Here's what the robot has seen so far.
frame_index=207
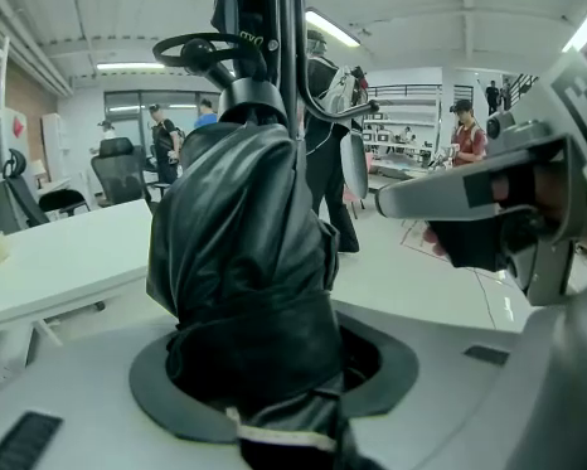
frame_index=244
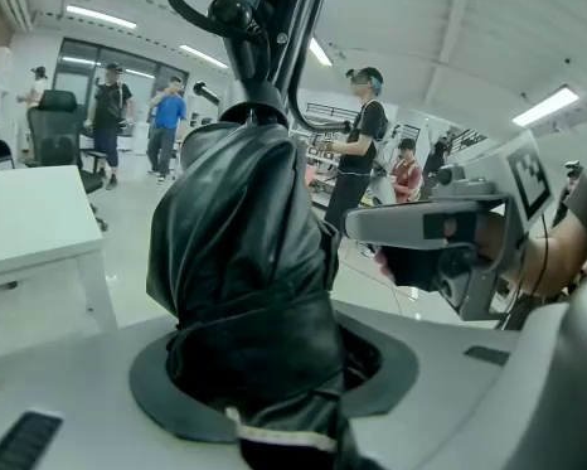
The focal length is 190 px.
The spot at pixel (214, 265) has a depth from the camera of 0.07 m.
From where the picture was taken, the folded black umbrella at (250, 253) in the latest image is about 0.07 m away.
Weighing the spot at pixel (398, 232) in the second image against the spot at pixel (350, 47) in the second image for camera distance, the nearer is the spot at pixel (398, 232) in the second image.
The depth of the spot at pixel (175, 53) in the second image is 2.88 m.
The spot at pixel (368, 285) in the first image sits 1.49 m from the camera.
